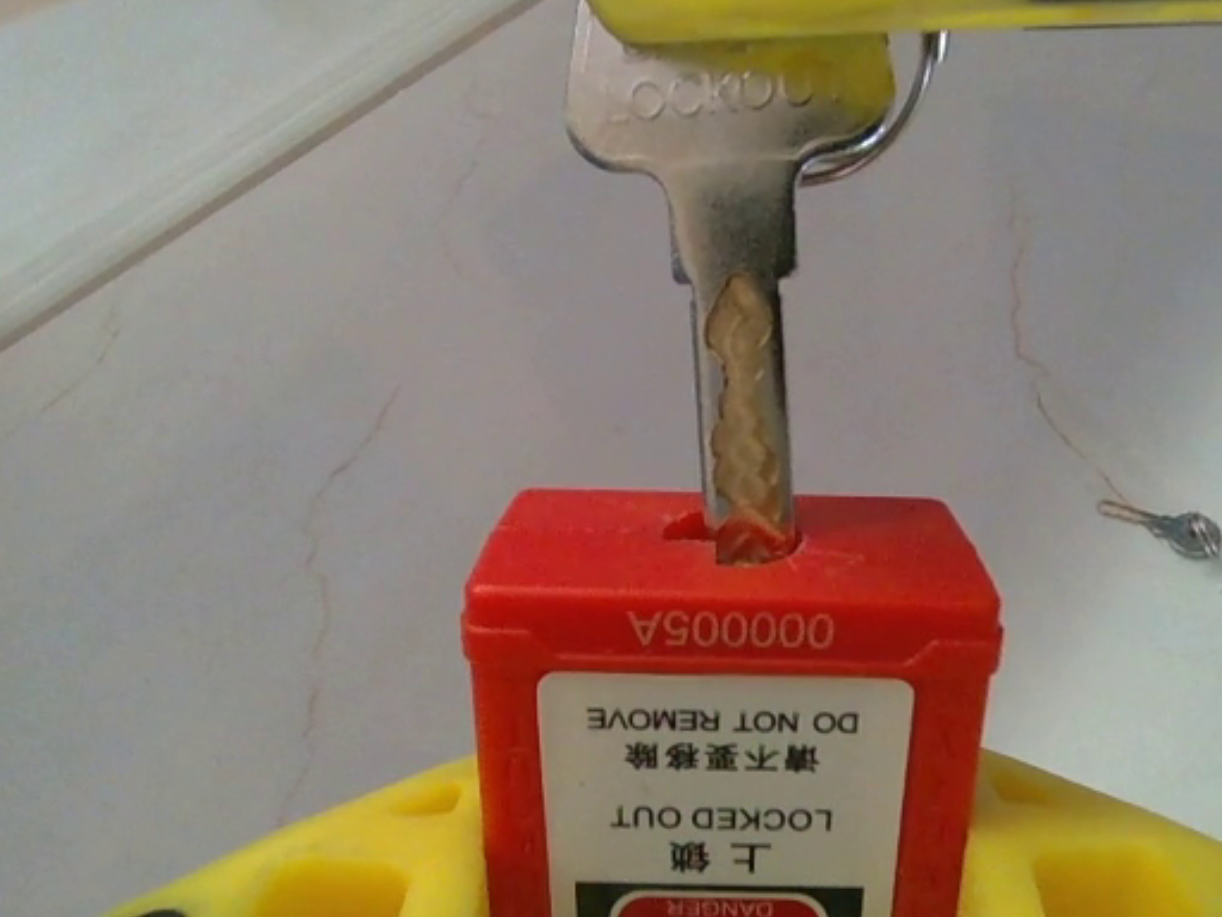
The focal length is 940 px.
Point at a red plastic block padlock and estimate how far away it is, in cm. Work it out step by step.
Position in the image: (733, 751)
Edges: (480, 761), (977, 761)
Size in the image = 977 - 480 = 497 px
True size: about 3.6 cm
Distance from the camera = focal length * true size / size in the image = 940 * 3.6 / 497 = 6.8 cm
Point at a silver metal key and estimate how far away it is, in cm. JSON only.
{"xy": [721, 122], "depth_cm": 6.8}
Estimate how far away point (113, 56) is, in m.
0.456
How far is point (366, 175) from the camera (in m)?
0.501
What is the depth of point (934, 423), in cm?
32.0
